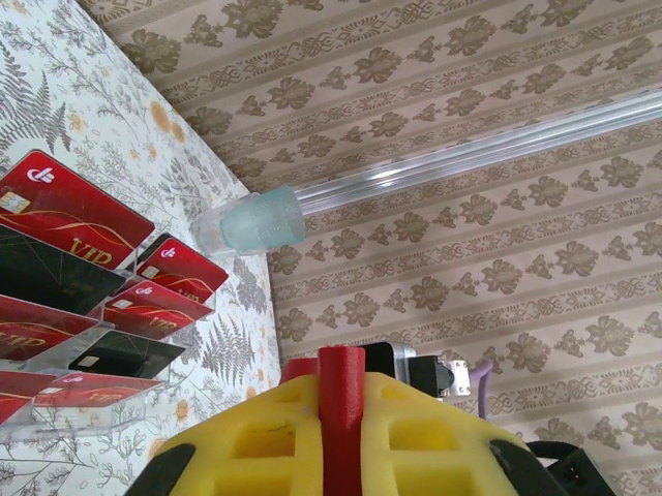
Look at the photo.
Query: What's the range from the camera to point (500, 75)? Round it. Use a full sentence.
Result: Point (500, 75) lies at roughly 0.65 m from the camera.
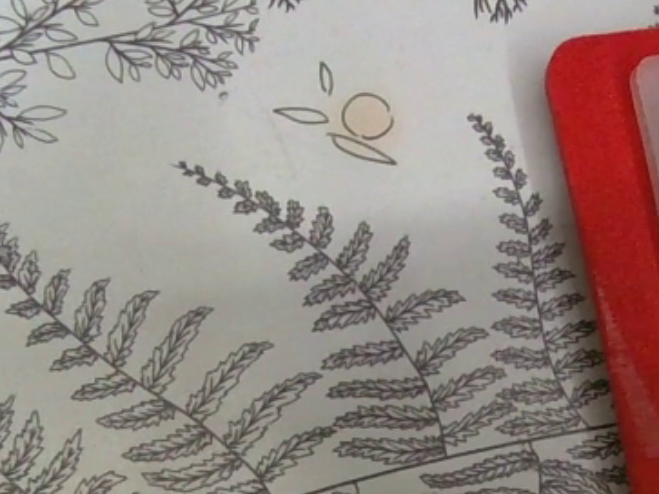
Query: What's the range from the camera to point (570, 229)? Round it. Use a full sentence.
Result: Point (570, 229) lies at roughly 0.10 m from the camera.
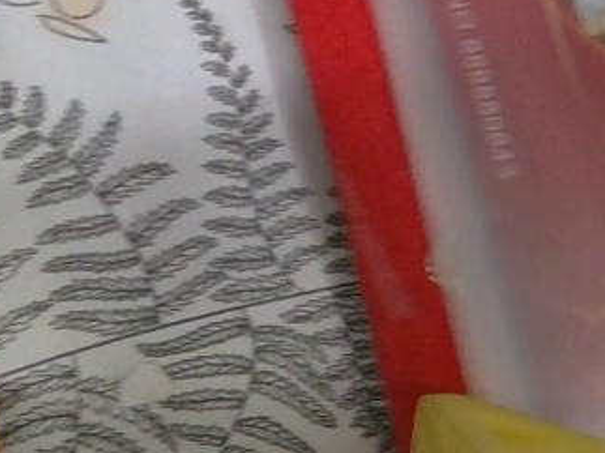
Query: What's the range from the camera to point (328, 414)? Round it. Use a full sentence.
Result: Point (328, 414) lies at roughly 0.11 m from the camera.
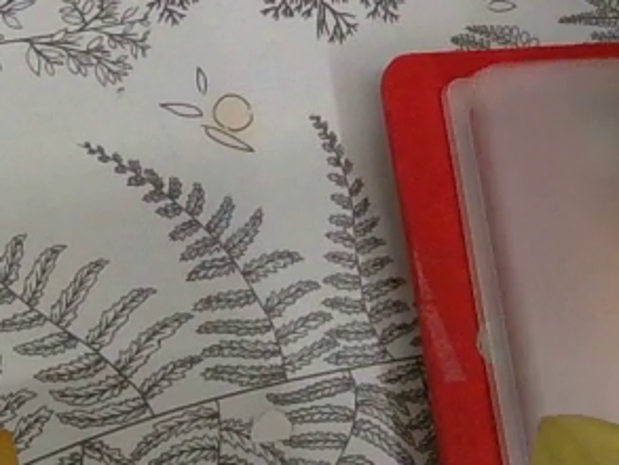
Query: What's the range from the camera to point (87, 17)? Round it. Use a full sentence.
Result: Point (87, 17) lies at roughly 0.15 m from the camera.
